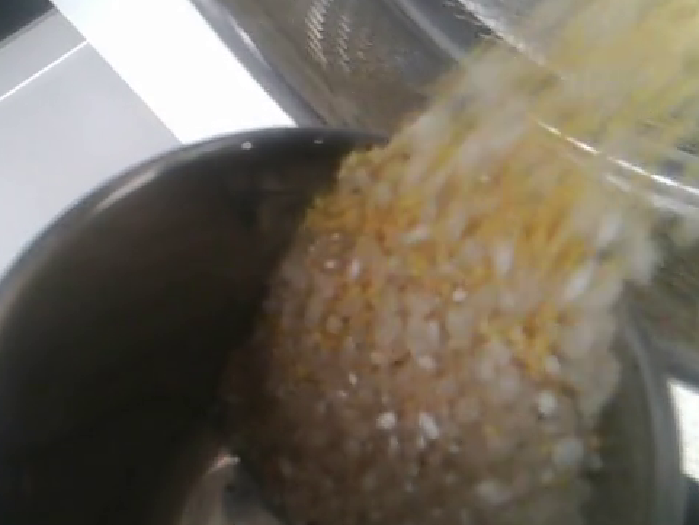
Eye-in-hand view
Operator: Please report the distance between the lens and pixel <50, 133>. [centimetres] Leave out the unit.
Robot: 79.8
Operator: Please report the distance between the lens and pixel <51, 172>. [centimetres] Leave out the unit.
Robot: 78.8
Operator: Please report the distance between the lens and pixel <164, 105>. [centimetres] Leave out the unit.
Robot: 43.7
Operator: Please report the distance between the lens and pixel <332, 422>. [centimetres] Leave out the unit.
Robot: 9.0
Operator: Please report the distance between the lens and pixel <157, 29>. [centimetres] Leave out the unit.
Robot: 36.0
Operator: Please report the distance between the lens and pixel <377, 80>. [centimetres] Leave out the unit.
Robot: 17.2
